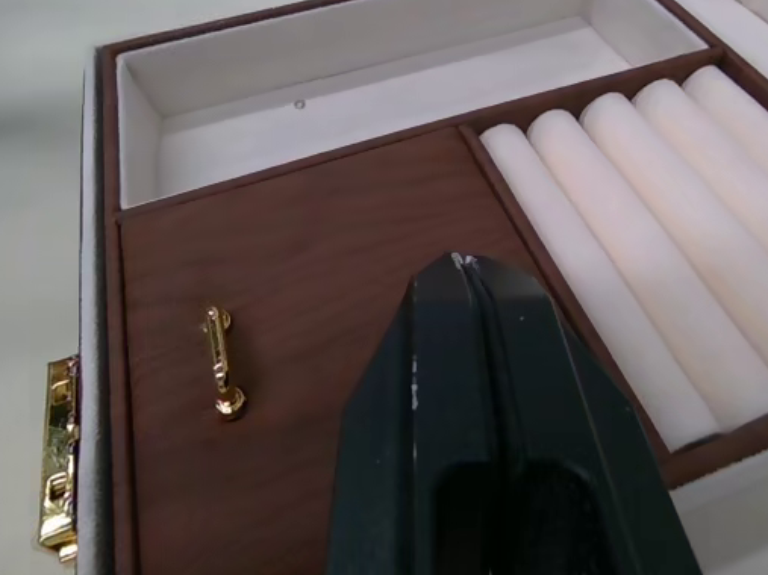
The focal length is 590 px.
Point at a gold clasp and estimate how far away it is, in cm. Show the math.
Pixel: (56, 524)
Edges: (57, 553), (59, 360)
Size in the image = √((59 - 57)² + (553 - 360)²) = 193 px
True size ≈ 3.3 cm
Distance = focal length · true size / size in the image = 590 · 3.3 / 193 = 10.1 cm
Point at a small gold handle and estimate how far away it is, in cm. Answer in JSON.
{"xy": [231, 398], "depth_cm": 9.6}
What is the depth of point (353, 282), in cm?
11.0
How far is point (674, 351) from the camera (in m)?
0.106
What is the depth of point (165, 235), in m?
0.120
